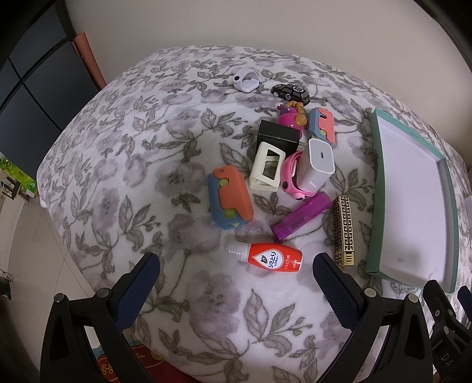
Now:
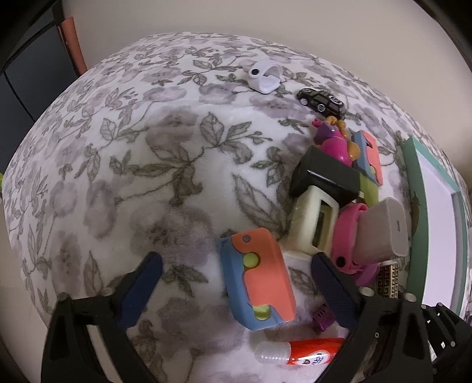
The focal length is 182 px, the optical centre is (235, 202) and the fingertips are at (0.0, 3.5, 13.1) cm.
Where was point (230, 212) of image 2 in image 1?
[217, 163]
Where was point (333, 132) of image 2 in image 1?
[289, 110]
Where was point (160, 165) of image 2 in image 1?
[176, 141]
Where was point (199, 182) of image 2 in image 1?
[199, 149]
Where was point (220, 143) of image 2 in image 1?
[213, 126]
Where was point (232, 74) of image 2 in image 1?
[225, 80]
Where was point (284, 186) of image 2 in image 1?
[252, 147]
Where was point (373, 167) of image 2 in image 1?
[323, 130]
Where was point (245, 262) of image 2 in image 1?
[220, 183]
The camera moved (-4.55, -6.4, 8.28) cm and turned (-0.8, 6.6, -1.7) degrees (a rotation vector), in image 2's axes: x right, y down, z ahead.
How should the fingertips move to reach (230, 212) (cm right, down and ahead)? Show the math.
Same point in image 1: (217, 163)
Lens distortion: small
With the camera's turn undone = (217, 163) rotated by (0.8, -6.6, 1.7) degrees = (197, 159)
Parallax in y = 159 - 212 = -53 px
Pixels from centre = 159 - 202 = -43 px
Depth = (focal length · move down - pixels from centre · move ahead) / parallax = (182 · (-6.4) - (-43) · 8.28) / (-53) = (-1164.8 - (-356.04)) / (-53) = -808.76 / (-53) = 15.3 cm
Right of the camera = (x - centre x) · depth / focal length = (230 - 235) · 15.3 / 182 = -0.4 cm
Down from the camera = (y - centre y) · depth / focal length = (212 - 202) · 15.3 / 182 = 0.8 cm
From the fingertips = (right, down, depth) - fingertips = (-0.4, 0.8, 15.3) - (0.0, 3.5, 13.1) = (-0.4, -2.7, 2.2) cm
Between the fingers? no
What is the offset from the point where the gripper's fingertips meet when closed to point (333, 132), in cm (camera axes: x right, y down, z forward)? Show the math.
Same point in image 1: (289, 110)
Lens distortion: too large to triangulate
Depth ≈ 15.6 cm
Right of the camera ≈ 10.1 cm
Down from the camera ≈ -7.2 cm
From the fingertips = (right, down, depth) - fingertips = (10.1, -7.2, 15.6) - (0.0, 3.5, 13.1) = (10.1, -10.7, 2.5) cm
Between the fingers? no
